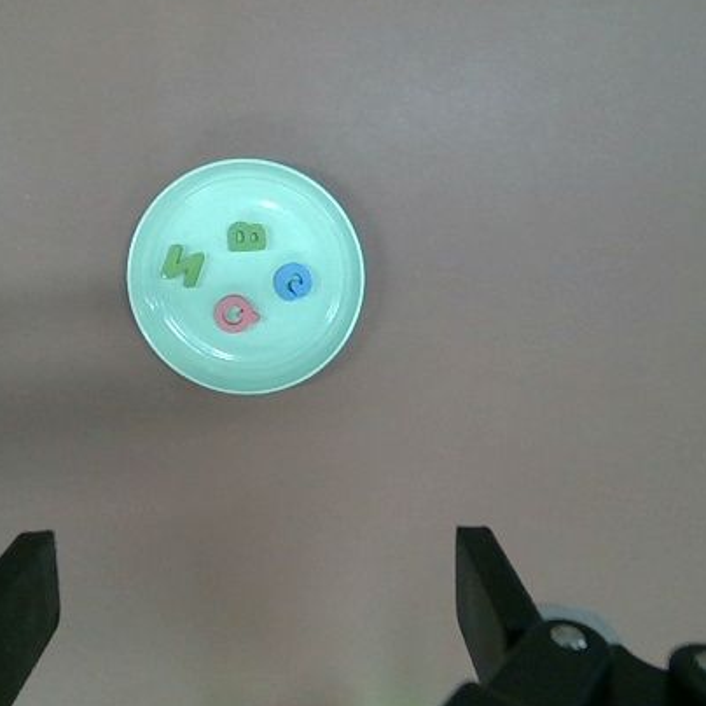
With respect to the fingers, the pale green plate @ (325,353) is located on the right.
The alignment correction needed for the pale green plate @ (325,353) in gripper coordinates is 4 cm to the right and 4 cm down.
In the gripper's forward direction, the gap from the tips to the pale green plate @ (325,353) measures 41 cm.
